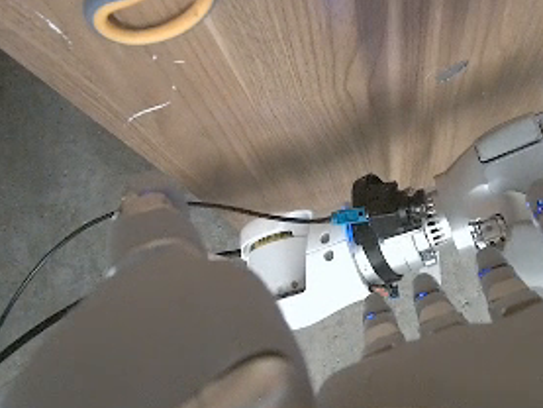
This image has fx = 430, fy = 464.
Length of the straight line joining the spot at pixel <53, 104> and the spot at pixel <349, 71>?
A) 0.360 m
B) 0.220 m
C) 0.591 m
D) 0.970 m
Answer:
D)
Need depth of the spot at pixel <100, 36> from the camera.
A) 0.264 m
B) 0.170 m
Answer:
A)
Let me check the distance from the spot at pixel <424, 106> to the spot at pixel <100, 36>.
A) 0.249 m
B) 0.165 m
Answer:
A)
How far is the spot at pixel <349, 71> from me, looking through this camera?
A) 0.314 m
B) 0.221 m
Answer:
A)
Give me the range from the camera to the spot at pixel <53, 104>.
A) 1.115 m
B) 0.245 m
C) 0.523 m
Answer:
A)
